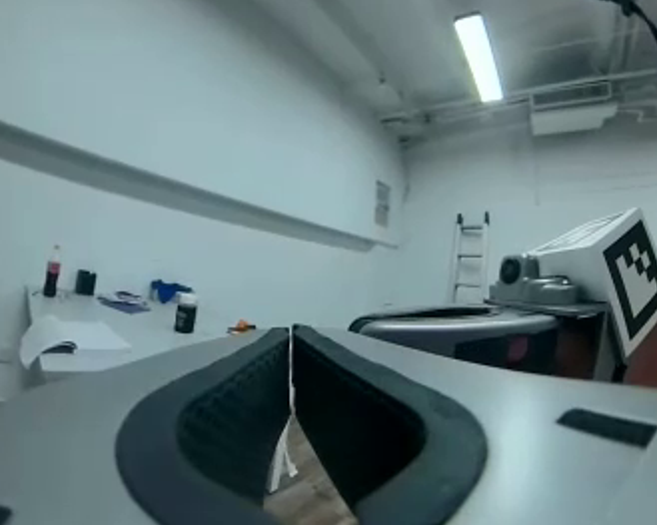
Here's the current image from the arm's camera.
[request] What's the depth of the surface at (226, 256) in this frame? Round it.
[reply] It's roughly 2.1m from the lens.
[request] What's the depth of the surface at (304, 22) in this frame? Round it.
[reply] It's roughly 2.0m from the lens.
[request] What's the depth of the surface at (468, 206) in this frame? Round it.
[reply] It's roughly 3.7m from the lens.
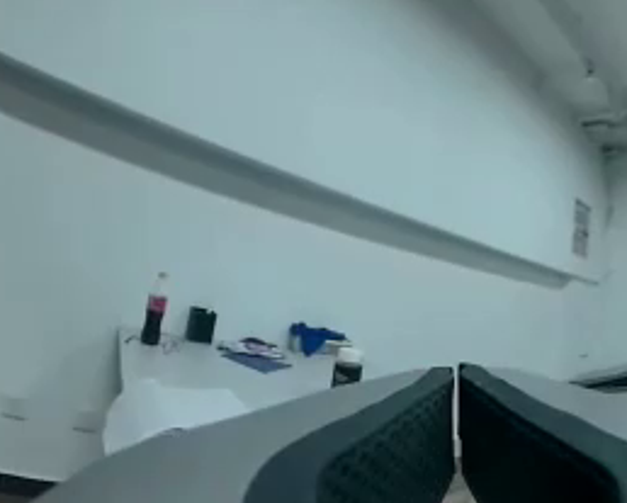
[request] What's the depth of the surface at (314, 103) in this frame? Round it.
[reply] It's roughly 1.6m from the lens.
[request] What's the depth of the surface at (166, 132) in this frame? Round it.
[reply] It's roughly 1.5m from the lens.
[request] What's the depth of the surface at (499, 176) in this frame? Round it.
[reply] It's roughly 2.2m from the lens.
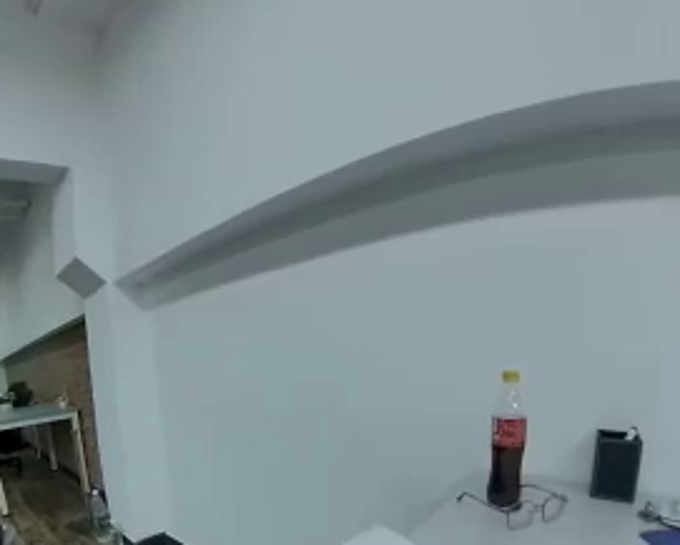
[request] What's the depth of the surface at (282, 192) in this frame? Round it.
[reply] It's roughly 1.1m from the lens.
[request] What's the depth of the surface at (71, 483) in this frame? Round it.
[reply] It's roughly 2.5m from the lens.
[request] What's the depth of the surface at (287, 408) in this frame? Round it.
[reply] It's roughly 1.2m from the lens.
